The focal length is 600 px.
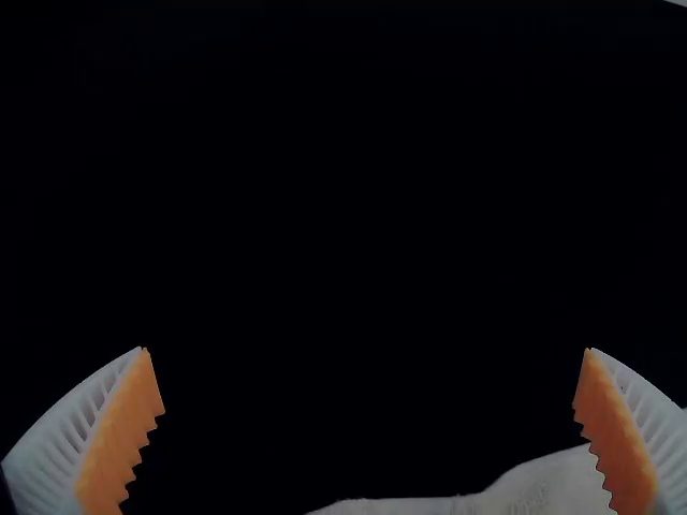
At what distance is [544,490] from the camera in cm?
22.6

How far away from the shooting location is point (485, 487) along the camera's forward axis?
0.753 ft

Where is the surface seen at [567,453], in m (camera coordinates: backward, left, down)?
(-0.236, -0.085, 0.081)

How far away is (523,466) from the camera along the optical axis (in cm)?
22.9

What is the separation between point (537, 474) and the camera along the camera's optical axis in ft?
0.751

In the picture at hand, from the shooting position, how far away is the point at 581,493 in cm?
22.7

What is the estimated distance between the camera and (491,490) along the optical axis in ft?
0.711

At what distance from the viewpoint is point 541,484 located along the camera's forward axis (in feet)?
0.744

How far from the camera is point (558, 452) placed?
0.237m

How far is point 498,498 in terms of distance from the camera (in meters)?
0.217
